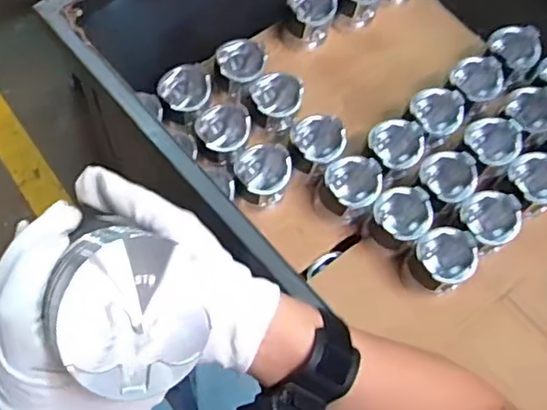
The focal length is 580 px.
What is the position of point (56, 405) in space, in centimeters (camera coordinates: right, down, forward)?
(-11.2, 10.3, 27.9)

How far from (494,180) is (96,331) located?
78.9 cm

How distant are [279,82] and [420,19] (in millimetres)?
318

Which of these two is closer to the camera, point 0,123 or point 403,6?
point 403,6

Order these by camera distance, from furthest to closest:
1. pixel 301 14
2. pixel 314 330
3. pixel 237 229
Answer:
1. pixel 301 14
2. pixel 237 229
3. pixel 314 330

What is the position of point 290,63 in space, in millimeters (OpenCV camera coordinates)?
(24, -245, 1039)

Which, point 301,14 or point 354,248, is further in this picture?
point 301,14

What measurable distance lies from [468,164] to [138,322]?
0.721 meters

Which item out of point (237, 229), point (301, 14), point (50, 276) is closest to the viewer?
point (50, 276)

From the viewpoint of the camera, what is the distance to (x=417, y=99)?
37.92 inches

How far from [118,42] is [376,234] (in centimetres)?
50.3

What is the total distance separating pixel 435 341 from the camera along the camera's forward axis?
3.016 feet

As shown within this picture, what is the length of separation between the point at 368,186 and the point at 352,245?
0.302 ft

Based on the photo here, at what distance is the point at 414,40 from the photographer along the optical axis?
3.646ft

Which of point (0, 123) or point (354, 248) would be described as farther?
point (0, 123)

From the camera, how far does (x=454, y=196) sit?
895mm

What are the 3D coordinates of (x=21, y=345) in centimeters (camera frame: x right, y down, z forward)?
(-12.3, 6.8, 26.5)

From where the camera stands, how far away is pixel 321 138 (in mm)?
924

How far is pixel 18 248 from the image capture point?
0.282 meters

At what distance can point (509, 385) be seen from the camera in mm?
901

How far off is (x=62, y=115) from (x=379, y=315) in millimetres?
871

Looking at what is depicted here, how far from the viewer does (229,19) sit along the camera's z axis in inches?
41.96

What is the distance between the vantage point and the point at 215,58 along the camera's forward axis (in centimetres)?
91.9
